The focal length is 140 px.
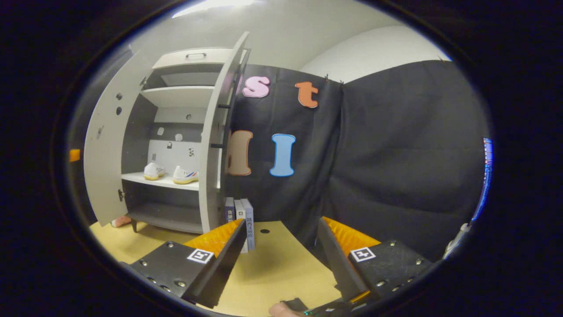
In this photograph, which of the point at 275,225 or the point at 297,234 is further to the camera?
the point at 297,234

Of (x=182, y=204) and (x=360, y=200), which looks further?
(x=360, y=200)

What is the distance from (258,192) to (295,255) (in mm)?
514

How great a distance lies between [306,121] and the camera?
3.256 ft

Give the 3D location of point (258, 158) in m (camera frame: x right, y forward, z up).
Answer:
(-0.150, 0.897, 0.002)

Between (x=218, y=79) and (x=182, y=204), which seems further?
(x=182, y=204)

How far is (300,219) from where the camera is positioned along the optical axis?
3.295 feet

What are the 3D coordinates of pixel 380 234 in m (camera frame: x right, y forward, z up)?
(0.597, 0.570, -0.516)

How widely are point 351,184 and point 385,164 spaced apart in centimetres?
29.1

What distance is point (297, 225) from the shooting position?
1.00 m

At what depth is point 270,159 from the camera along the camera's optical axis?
92.1 cm

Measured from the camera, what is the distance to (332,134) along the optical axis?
1.04 metres

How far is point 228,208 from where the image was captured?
0.48 meters

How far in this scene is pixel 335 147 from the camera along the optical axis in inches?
41.56

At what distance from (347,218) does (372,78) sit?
122.2 cm

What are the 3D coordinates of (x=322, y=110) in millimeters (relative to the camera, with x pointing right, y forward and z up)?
(323, 1014, 425)

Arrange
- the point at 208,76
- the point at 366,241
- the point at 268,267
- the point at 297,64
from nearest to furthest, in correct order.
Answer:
the point at 366,241 → the point at 268,267 → the point at 208,76 → the point at 297,64

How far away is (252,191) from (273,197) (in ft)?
0.51

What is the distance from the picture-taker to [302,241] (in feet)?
3.42

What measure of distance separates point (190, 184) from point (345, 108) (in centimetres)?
119.4

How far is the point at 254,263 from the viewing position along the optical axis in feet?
1.34

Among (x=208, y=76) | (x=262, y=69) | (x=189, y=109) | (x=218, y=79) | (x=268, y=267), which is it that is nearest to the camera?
(x=218, y=79)

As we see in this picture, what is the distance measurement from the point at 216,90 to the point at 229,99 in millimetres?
270
